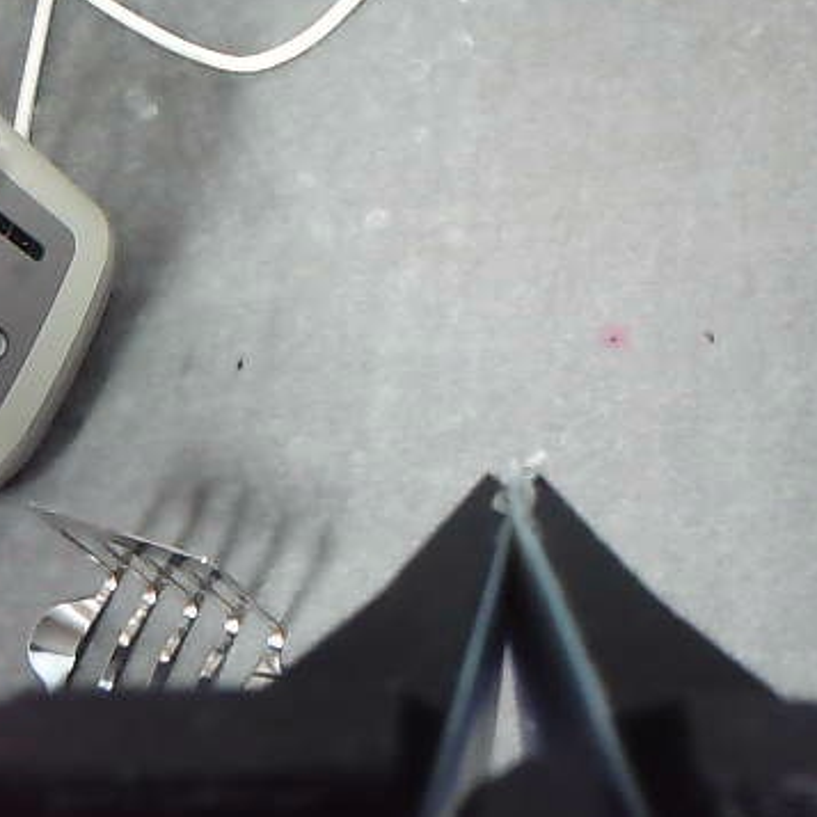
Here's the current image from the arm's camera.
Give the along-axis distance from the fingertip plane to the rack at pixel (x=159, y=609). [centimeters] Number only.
20.4
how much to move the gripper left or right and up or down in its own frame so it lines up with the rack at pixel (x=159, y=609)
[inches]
5.5 to the left and 7.0 down
